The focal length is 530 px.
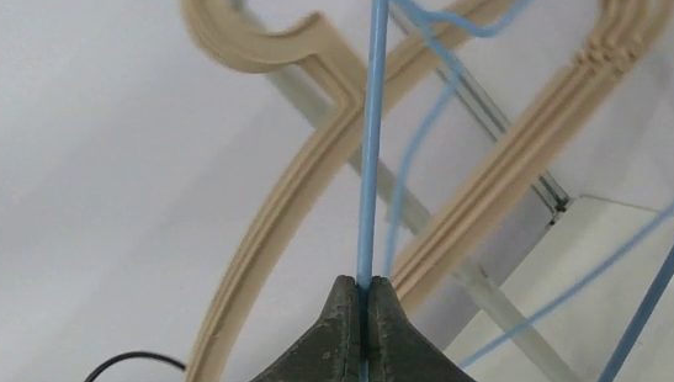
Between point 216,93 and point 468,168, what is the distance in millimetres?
403

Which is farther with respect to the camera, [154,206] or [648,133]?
[154,206]

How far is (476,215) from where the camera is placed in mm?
340

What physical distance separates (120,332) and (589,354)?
2.032 ft

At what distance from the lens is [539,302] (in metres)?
0.726

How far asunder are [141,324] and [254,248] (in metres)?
0.536

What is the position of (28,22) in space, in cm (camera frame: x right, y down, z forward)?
(-36.3, -19.8, 66.2)

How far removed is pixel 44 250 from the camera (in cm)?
70.6

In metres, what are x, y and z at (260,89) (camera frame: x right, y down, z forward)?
(-0.103, -0.138, 0.745)

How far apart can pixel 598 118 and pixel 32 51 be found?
0.689 m

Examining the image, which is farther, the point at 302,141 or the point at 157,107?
the point at 302,141

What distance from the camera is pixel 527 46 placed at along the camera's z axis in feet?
2.087

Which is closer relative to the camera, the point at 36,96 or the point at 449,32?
the point at 449,32

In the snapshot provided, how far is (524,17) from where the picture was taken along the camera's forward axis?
1.975 ft

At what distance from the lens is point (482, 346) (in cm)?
74.1

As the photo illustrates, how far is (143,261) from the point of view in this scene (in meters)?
0.741

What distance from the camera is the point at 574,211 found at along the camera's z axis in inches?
31.90
